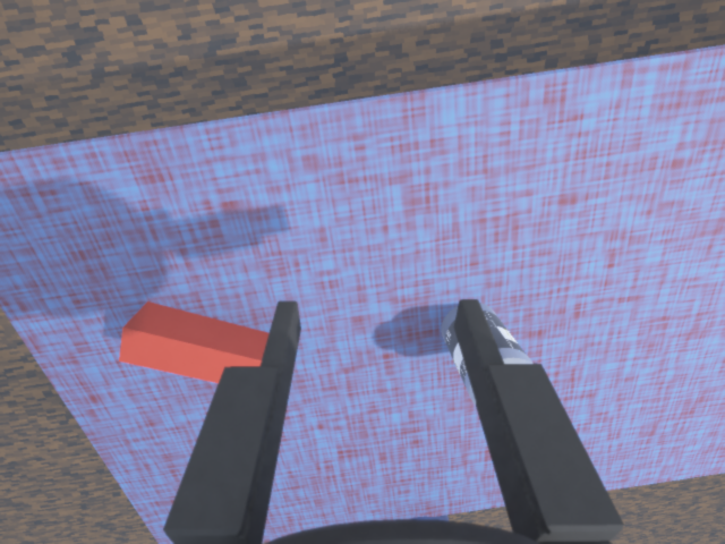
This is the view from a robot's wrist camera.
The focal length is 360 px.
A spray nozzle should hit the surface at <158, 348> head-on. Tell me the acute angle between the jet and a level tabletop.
90 deg.
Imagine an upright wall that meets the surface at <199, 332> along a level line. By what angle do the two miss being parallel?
0 deg.
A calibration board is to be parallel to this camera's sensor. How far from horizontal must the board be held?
25 deg.
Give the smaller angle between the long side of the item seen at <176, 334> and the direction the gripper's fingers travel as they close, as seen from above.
21 deg.
